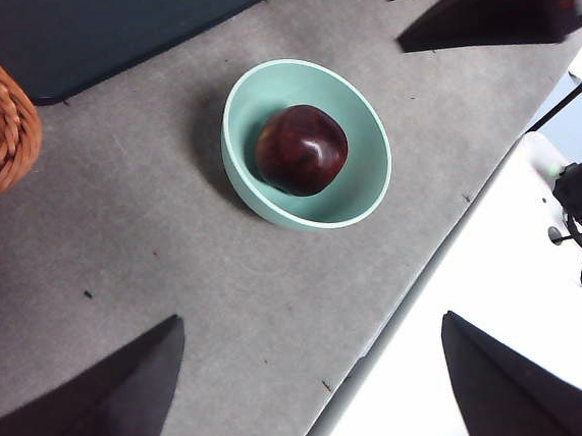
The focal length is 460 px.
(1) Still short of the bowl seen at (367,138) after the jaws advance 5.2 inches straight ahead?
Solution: Yes
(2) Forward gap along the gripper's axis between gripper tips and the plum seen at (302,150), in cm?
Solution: 18.7 centimetres
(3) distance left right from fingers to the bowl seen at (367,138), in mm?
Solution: 38 millimetres to the right
